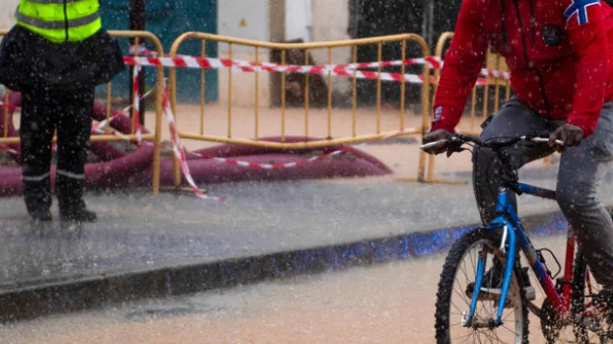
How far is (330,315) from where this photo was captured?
296 inches

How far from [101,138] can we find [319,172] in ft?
7.20

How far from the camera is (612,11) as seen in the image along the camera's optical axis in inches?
230

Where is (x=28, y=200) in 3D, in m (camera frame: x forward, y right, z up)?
(10.04, -1.81, -0.19)

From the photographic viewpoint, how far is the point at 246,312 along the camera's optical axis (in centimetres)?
763

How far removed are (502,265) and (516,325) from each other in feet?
0.92

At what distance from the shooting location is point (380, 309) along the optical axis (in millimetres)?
7665

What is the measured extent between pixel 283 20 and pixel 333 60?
5.51 feet

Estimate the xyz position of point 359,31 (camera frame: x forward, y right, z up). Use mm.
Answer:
(25082, 869, 2321)

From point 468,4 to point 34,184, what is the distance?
497 centimetres

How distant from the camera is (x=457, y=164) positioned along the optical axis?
48.5 feet

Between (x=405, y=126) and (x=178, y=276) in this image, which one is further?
(x=405, y=126)

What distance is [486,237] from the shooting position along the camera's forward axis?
5534mm

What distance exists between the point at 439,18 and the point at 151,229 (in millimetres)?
14651

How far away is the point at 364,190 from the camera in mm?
12385

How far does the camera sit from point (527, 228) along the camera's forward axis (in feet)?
35.3

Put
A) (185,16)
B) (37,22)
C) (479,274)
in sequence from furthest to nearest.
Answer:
(185,16)
(37,22)
(479,274)

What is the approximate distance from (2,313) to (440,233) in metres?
3.50

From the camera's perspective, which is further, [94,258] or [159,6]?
[159,6]

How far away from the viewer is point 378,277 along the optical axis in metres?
8.81

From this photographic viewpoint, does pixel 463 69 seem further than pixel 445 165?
No

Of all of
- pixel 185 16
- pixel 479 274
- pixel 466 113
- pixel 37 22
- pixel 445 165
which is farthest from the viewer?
pixel 185 16

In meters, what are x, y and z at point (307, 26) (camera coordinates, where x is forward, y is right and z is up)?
(26.88, 0.03, 2.57)
